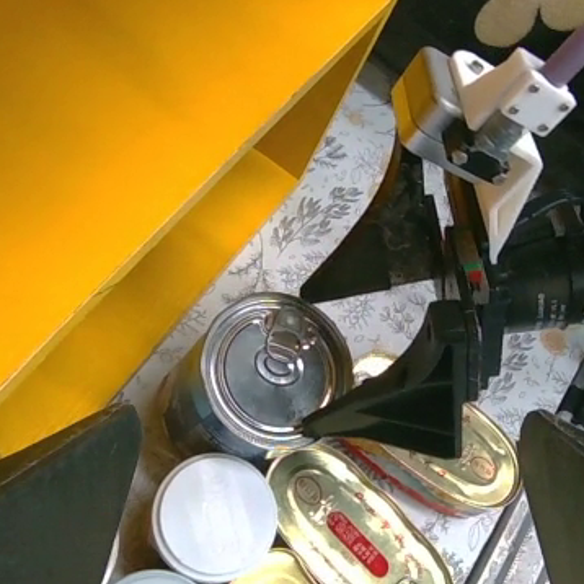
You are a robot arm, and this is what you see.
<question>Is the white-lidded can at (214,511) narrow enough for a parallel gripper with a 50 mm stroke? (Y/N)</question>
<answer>N</answer>
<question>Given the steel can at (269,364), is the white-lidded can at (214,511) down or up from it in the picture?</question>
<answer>down</answer>
